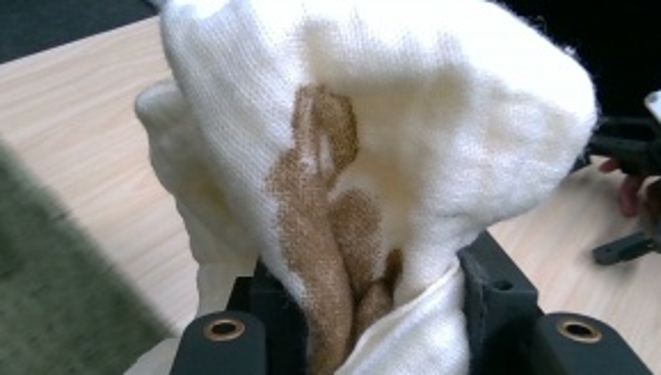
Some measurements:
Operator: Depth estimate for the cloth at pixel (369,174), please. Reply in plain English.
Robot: The cloth at pixel (369,174) sits 3.2 inches from the camera.
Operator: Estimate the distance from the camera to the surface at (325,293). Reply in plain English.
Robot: Relative to the camera, the surface at (325,293) sits at a depth of 3.2 inches.
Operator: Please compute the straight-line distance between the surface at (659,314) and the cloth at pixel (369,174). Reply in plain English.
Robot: The real-world distance between the surface at (659,314) and the cloth at pixel (369,174) is approximately 16.2 inches.
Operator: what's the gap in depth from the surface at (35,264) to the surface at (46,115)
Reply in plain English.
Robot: Seen from the camera, the surface at (46,115) lies further off than the surface at (35,264) by about 5.0 inches.
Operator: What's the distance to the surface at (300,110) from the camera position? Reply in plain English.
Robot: The distance between the lens and the surface at (300,110) is 3.0 inches.
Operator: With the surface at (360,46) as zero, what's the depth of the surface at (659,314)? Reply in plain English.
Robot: In this image, the surface at (659,314) is behind the surface at (360,46) by roughly 12.4 inches.
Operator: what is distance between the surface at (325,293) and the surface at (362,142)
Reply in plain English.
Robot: The vector from the surface at (325,293) to the surface at (362,142) has a length of 1.0 inches.
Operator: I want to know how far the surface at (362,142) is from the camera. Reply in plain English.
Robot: The surface at (362,142) has a depth from the camera of 3.2 inches.
